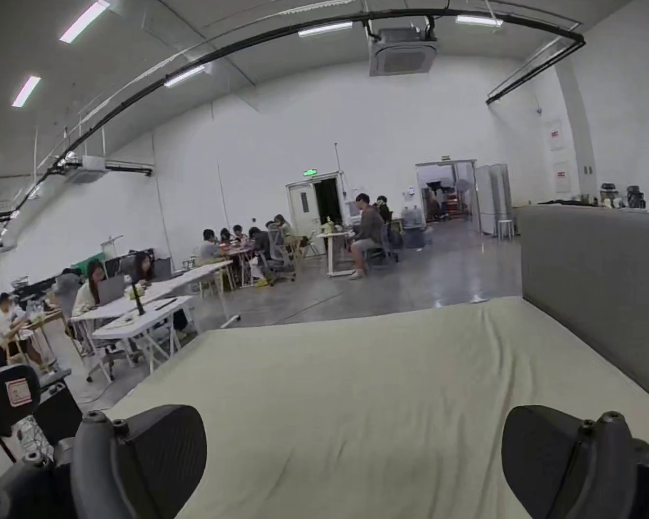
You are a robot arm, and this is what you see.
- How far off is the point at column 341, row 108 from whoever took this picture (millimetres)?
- Depth: 6491 mm.
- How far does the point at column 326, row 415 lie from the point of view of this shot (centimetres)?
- Estimated at 71.1 cm.
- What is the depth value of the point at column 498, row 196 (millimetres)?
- About 5302 mm.
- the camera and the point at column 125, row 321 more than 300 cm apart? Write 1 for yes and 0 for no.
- 0
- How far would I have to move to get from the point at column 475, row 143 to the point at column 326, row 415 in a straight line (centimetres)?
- Roughly 754.1 cm.
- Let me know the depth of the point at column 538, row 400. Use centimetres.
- I'd say 50.8 cm.
